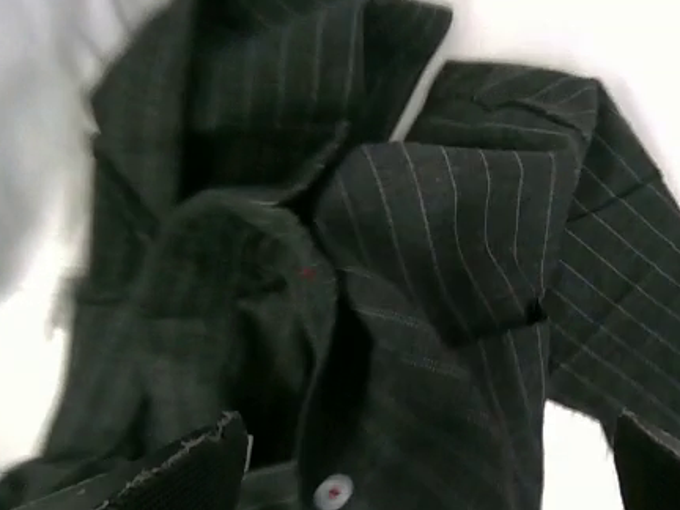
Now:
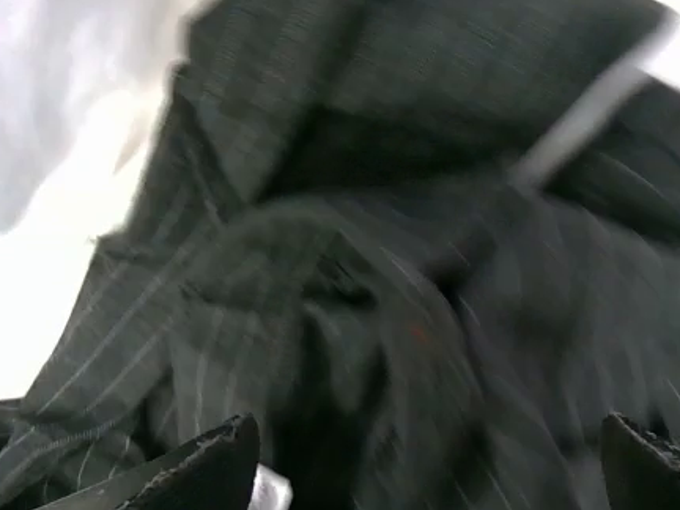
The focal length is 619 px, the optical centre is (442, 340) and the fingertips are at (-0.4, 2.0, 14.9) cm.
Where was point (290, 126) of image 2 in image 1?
[174, 147]
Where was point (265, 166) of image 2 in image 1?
[168, 187]
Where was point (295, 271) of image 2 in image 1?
[226, 281]
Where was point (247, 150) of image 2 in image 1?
[154, 178]
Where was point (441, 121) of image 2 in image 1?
[285, 121]
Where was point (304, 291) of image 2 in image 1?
[236, 294]
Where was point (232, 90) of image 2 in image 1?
[128, 131]
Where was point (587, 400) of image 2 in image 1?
[465, 300]
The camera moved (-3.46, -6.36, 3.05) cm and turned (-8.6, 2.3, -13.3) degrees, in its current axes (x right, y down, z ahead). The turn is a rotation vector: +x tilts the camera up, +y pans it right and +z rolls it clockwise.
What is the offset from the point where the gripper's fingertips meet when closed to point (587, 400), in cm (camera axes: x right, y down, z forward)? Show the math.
In image 1: (465, 300)
Lens distortion: small
Corrected for the turn = (465, 300) rotated by (8.6, -2.3, 13.3) degrees = (460, 210)
Shift in y = 210 − 400 = -190 px
Pixels from centre = 210 − 340 = -130 px
Depth = (focal length × move down − pixels from centre × move ahead) / shift = (619 × (-6.36) − (-130) × 3.05) / (-190) = (-3936.84 − (-396.5)) / (-190) = -3540.34 / (-190) = 18.6 cm
Right of the camera = (x − centre x) × depth / focal length = (587 − 442) × 18.6 / 619 = 4.4 cm
Down from the camera = (y − centre y) × depth / focal length = (400 − 340) × 18.6 / 619 = 1.8 cm
Offset = (right, down, depth) − fingertips = (4.4, 1.8, 18.6) − (-0.4, 2.0, 14.9) = (4.8, -0.2, 3.7) cm
Would the fingertips close on that exact spot? no
